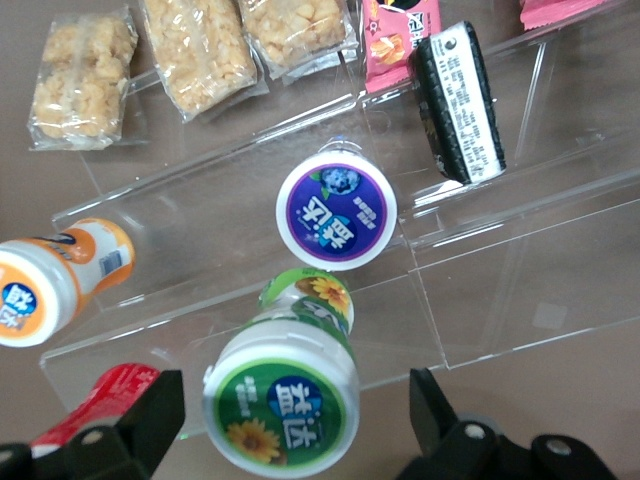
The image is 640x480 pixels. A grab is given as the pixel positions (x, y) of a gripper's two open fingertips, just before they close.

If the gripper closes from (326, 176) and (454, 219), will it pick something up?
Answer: No

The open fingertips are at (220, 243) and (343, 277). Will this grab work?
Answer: No

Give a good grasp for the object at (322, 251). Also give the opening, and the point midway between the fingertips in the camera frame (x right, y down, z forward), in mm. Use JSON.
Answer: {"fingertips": [[266, 187], [411, 218]], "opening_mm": 77, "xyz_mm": [7, -20, 201]}

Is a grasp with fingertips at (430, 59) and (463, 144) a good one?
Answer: No

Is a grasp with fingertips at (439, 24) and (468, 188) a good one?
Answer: Yes

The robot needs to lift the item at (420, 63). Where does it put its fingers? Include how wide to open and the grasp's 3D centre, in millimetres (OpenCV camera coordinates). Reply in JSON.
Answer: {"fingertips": [[404, 128], [496, 94]], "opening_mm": 52, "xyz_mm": [69, -71, 212]}

